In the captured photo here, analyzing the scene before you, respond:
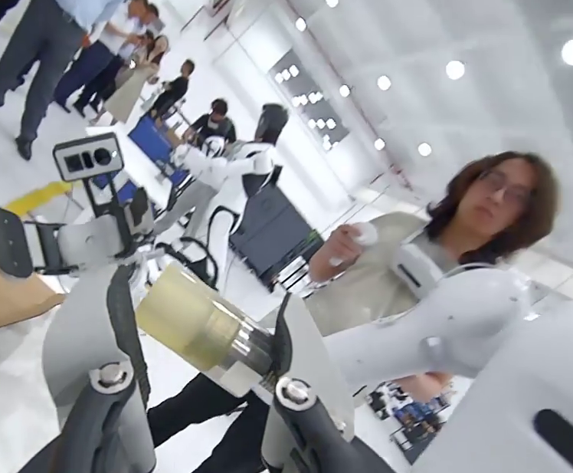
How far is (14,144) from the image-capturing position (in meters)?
2.388

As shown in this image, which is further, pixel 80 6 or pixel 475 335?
pixel 80 6

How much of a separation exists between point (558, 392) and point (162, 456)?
5.497 feet

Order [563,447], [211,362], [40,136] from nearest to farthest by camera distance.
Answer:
1. [211,362]
2. [563,447]
3. [40,136]

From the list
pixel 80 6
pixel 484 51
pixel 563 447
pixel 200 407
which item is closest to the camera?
pixel 563 447

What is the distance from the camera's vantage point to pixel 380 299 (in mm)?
960

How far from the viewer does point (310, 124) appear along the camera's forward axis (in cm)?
663.7

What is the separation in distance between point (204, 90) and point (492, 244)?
614.1 cm

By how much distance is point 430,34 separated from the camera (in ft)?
15.041

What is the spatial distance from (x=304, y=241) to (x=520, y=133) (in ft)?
8.644

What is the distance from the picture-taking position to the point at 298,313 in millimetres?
122

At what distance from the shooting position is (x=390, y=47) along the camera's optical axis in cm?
521.8

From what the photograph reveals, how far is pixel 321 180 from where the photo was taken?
673.8 cm

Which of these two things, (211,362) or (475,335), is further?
(475,335)

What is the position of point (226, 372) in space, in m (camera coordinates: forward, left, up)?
(0.117, 0.019, -0.045)

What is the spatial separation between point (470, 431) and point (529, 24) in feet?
13.722

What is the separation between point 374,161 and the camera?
22.506 ft

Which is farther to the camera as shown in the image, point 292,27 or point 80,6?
point 292,27

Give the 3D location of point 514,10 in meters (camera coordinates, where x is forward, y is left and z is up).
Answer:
(3.611, -1.854, 1.843)

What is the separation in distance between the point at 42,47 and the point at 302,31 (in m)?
4.850

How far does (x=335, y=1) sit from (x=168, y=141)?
3.357 m

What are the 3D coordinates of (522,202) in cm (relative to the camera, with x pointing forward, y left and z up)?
(91.2, -50.2, 6.7)

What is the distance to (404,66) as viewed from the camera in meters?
5.227
